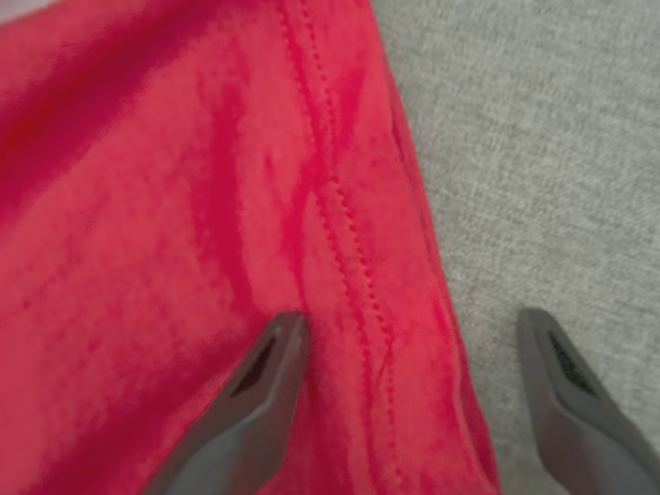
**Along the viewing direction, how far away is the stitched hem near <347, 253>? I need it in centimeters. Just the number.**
9.9

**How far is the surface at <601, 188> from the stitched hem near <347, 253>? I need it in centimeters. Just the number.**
5.1

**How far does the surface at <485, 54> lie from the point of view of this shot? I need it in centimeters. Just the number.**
10.8

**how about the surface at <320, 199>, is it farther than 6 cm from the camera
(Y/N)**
Y

